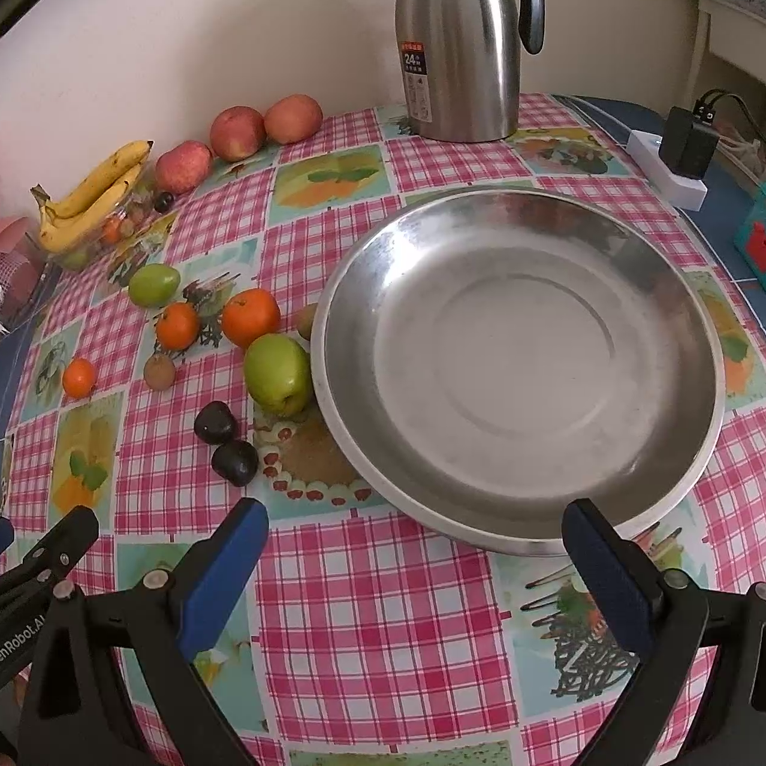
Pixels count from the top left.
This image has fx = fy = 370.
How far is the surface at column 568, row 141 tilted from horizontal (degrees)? 0 degrees
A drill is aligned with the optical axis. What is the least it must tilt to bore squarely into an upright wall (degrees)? 61 degrees
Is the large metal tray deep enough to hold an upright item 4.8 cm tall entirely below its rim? No
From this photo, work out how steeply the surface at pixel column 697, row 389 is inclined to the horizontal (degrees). 60 degrees
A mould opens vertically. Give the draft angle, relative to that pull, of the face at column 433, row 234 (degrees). 35 degrees
